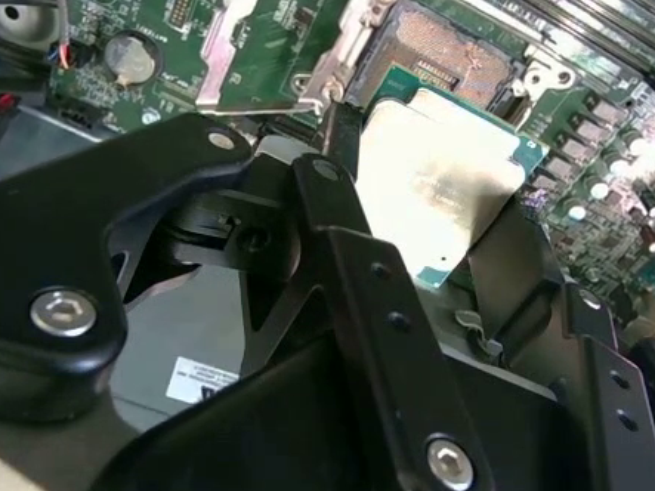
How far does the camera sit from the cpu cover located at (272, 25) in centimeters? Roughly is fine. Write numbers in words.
Twenty-three centimetres.
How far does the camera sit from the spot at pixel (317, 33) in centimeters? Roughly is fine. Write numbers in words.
Twenty-three centimetres.
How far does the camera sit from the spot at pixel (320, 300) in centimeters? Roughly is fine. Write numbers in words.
Nine centimetres.
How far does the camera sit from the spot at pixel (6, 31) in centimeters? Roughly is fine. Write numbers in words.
Twenty-six centimetres.
